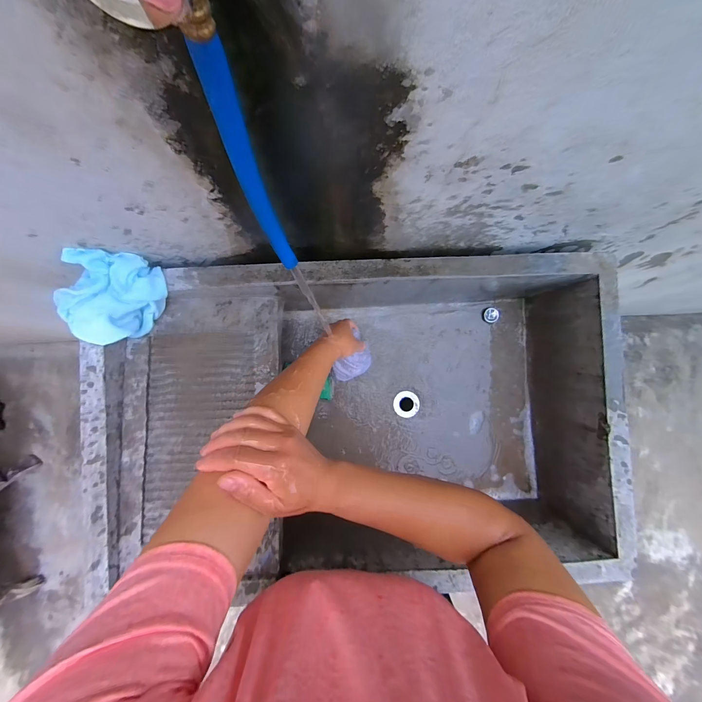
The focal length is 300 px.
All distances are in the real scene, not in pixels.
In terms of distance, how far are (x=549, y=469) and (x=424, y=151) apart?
2.151 ft

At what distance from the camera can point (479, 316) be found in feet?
2.252

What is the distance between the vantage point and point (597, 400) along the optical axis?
0.504m

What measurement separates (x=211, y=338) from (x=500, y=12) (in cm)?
51.4

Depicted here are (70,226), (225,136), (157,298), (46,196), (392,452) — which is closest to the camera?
(225,136)

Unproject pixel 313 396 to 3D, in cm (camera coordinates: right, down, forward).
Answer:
(-5.2, 6.3, 41.1)

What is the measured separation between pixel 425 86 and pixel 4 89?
276 mm

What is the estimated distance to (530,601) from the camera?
244 millimetres

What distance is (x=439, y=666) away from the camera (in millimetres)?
206

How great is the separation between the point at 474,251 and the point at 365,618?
51.6 cm

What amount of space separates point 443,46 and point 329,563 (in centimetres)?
62.8

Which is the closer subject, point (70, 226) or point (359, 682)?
point (359, 682)

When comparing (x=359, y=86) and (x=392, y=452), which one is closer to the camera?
(x=359, y=86)

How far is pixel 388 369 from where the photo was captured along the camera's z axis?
679 millimetres

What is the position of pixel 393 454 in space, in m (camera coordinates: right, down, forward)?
(0.097, 0.236, 0.672)

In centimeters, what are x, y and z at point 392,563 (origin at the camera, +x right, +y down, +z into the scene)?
(6.8, 35.1, 48.7)

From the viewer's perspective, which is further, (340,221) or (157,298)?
(157,298)

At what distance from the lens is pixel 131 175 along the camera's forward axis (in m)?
0.278

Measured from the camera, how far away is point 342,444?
2.173ft

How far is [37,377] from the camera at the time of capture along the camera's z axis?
4.419ft

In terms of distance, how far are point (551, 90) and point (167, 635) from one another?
440 mm

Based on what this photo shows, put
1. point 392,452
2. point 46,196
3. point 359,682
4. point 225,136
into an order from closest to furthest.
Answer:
point 225,136, point 359,682, point 46,196, point 392,452

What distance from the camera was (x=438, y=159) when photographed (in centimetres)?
28.0
